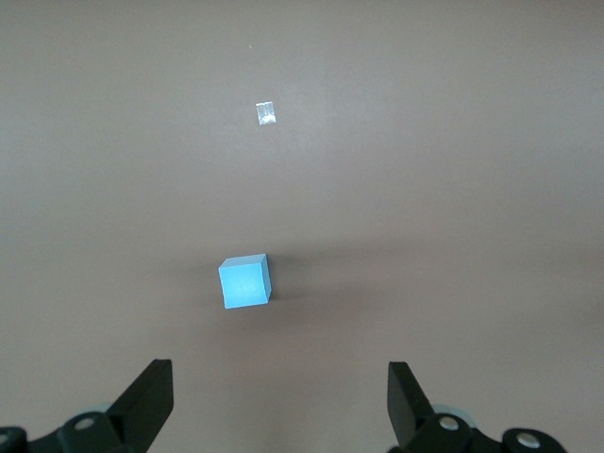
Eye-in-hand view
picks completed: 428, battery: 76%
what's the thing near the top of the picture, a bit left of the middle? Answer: a small shiny silvery patch
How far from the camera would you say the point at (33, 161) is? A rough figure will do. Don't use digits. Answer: Five hundred thirty-one millimetres.
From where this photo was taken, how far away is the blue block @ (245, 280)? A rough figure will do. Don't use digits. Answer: Five hundred ten millimetres.
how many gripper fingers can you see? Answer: two
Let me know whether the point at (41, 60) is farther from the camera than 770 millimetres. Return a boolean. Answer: False
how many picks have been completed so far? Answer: 428 picks have been completed.
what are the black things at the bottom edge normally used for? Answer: they're for gripping and picking things up.
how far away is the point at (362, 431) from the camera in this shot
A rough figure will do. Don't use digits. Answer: Six hundred twenty-nine millimetres.
